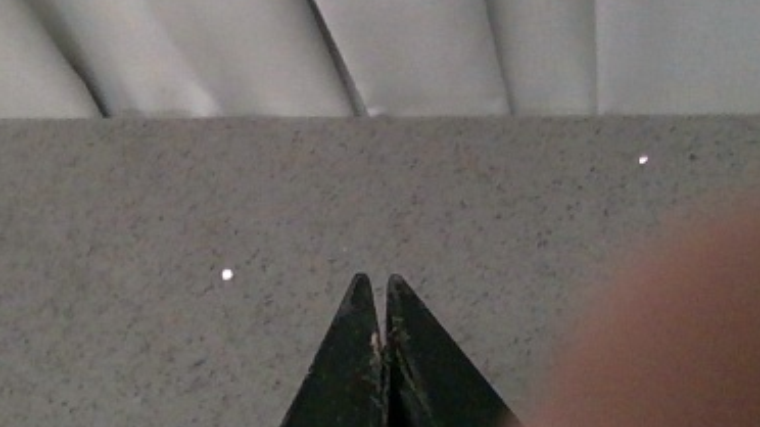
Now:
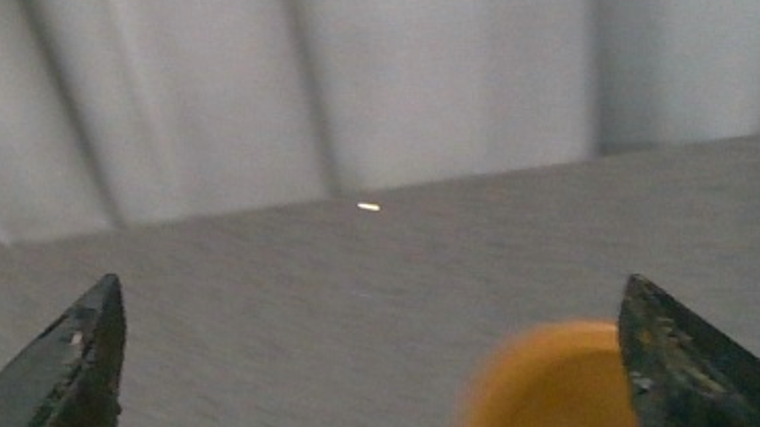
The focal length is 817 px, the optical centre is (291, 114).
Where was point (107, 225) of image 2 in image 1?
[498, 110]
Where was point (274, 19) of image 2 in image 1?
out of view
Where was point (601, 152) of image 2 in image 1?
out of view
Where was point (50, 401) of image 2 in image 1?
on the gripper
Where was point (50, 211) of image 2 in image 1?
[436, 89]
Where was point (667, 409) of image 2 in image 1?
on the gripper
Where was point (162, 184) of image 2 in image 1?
[583, 71]
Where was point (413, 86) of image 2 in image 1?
out of view
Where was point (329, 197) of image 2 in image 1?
out of view
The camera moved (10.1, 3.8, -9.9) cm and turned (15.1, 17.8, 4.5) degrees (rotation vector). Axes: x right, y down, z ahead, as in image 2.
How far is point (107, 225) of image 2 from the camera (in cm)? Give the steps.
In image 1: (498, 110)
Lens distortion: small
Corrected for the turn = (498, 110) rotated by (-15.1, -17.8, -4.5) degrees = (249, 322)
Shift in x = 249 − 107 = 142 px
Pixels from centre = 249 − 291 = -42 px
Depth = (focal length × move right − pixels from centre × move ahead) / shift = (817 × 10.1 − (-42) × (-9.9)) / 142 = (8251.7 − 415.8) / 142 = 7835.9 / 142 = 55.2 cm
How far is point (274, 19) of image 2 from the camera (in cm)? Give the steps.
In image 1: out of view, so can't triangulate
Estimated depth ≈ 44.8 cm
